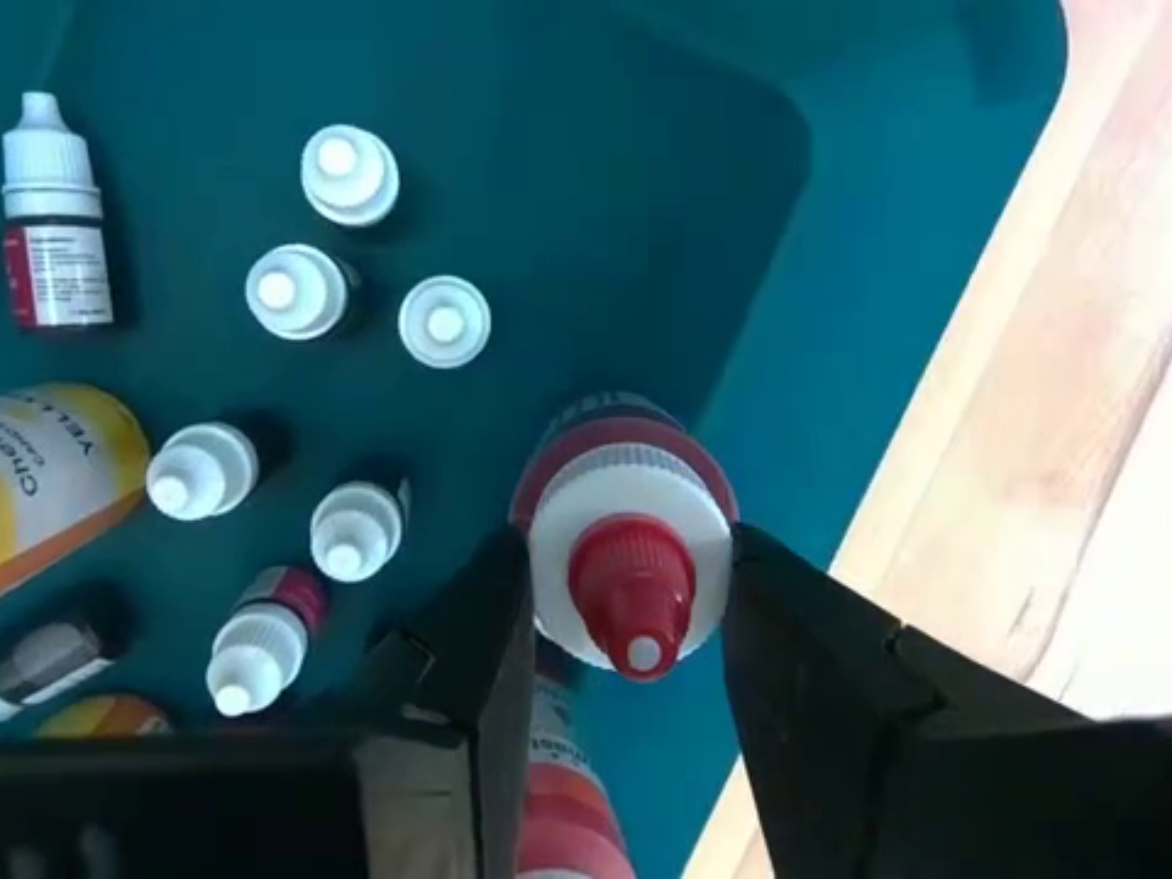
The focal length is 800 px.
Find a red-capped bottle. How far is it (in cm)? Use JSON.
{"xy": [621, 538], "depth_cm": 10.2}
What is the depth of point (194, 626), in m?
0.191
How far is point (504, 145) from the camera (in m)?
0.183
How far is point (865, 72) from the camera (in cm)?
16.8
